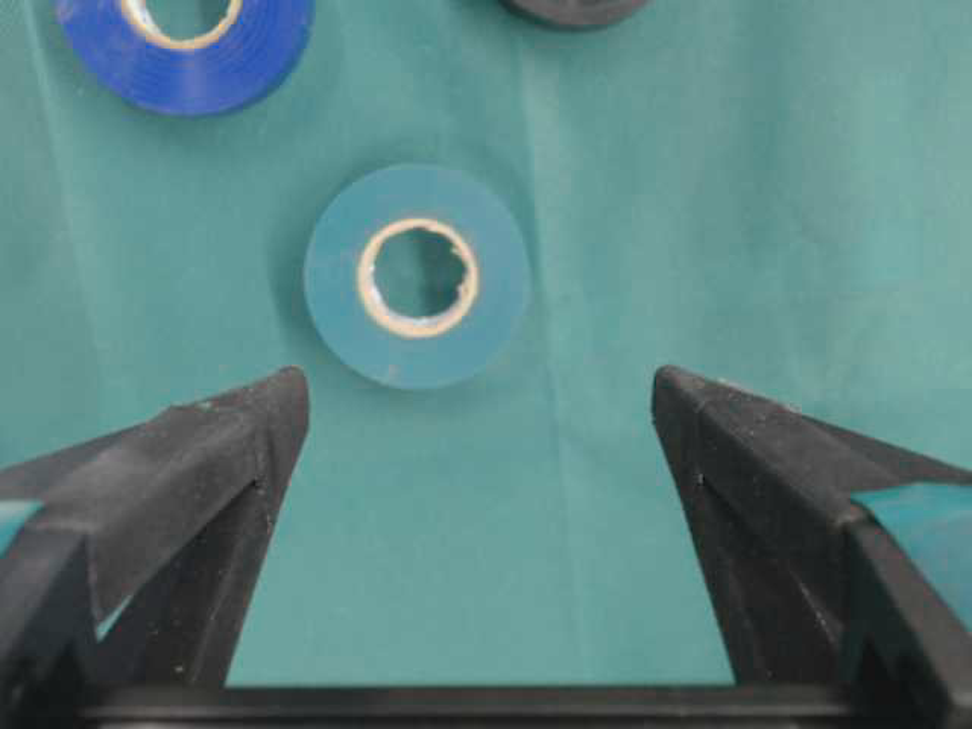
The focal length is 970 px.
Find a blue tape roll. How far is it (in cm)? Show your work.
Position in the image: (406, 353)
Edge pixels: (324, 215), (507, 337)
Size in the image = √((507 - 324)² + (337 - 215)²) = 220 px
True size ≈ 7.0 cm
Distance from the camera = focal length × true size / size in the image = 970 × 7.0 / 220 = 30.9 cm
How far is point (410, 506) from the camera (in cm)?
33.4
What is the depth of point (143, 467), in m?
0.11
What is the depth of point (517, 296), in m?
0.31
